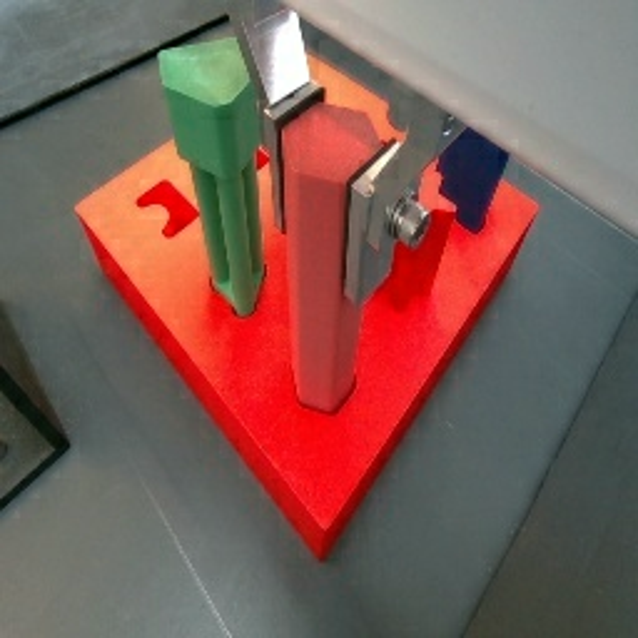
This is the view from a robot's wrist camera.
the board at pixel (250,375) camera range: 8.1 in
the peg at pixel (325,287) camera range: 5.8 in
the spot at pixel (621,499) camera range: 7.7 in
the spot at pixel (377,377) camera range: 8.2 in
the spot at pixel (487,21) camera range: 2.5 in
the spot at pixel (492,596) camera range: 7.8 in
